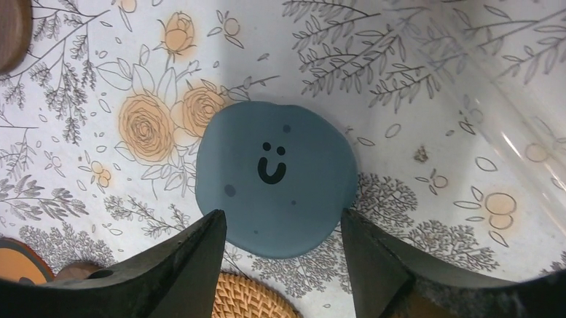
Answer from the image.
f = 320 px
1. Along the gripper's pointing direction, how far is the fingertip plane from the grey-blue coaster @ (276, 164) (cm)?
around 1.9 cm
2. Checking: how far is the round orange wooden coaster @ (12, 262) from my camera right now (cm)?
around 26.3 cm
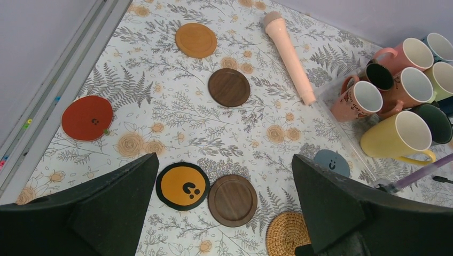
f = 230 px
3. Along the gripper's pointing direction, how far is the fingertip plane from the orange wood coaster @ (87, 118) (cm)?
around 18.8 cm
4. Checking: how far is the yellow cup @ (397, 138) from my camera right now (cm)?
around 42.1 cm
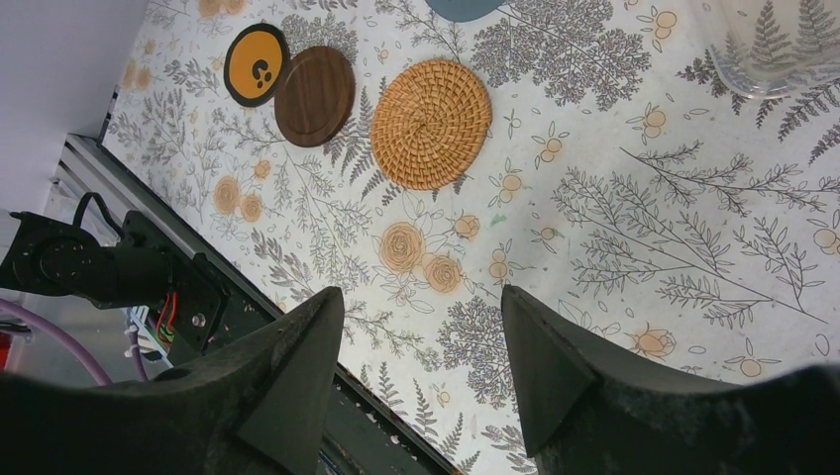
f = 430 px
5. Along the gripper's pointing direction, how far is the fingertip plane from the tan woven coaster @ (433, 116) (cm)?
around 19.6 cm
